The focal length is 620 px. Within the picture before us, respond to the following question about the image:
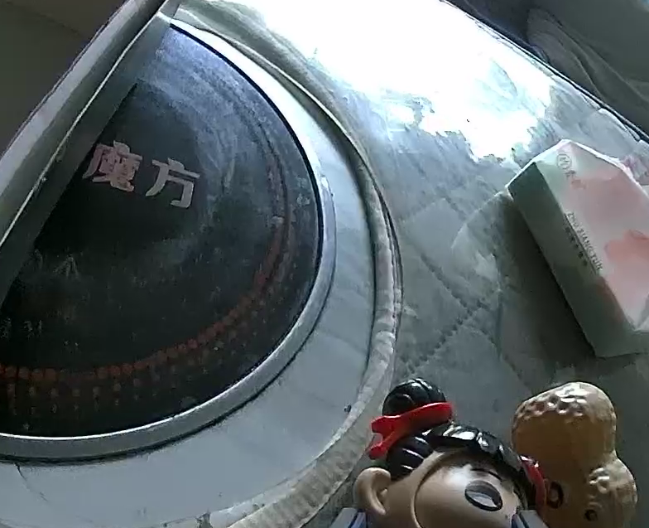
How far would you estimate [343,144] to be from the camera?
12.45 inches

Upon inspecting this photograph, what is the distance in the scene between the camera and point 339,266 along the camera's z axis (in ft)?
0.866

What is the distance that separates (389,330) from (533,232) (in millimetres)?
142

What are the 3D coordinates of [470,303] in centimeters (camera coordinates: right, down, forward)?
(6.9, 1.8, 28.7)

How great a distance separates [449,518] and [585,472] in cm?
9.1

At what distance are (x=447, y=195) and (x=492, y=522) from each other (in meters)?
0.215

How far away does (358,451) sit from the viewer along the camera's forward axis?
0.681 ft

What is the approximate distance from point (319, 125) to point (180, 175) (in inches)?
3.74

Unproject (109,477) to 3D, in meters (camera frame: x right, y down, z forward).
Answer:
(-0.064, 0.058, 0.163)

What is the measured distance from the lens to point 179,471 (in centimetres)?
17.5

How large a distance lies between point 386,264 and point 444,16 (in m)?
0.325

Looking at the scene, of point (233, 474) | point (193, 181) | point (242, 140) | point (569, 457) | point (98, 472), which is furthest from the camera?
point (242, 140)

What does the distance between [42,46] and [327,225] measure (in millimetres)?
154

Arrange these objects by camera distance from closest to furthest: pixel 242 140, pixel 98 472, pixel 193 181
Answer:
1. pixel 98 472
2. pixel 193 181
3. pixel 242 140

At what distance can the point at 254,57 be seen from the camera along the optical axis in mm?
325

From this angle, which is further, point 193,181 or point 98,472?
point 193,181

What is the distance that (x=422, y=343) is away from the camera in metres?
0.256

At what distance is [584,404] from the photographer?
8.63 inches

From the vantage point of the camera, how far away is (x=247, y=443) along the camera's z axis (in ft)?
0.633

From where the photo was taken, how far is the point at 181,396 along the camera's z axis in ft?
0.628

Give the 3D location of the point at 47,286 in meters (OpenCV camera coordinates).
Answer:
(-0.092, 0.004, 0.190)

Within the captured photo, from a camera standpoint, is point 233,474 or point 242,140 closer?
point 233,474
